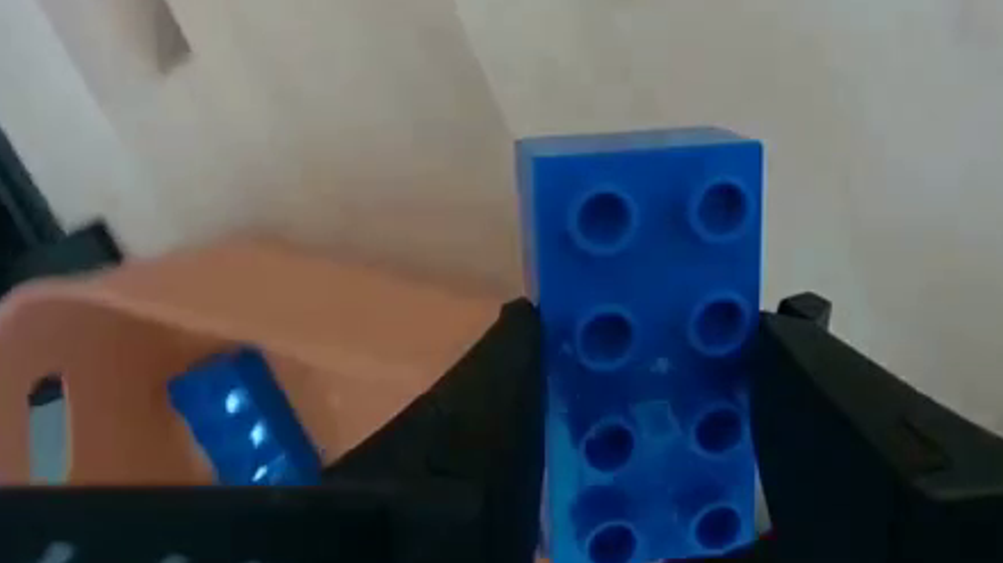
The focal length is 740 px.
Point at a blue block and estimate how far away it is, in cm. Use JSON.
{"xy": [226, 395], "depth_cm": 28.7}
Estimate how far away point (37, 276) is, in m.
0.296
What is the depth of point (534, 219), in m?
0.094
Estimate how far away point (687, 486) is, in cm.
10.3
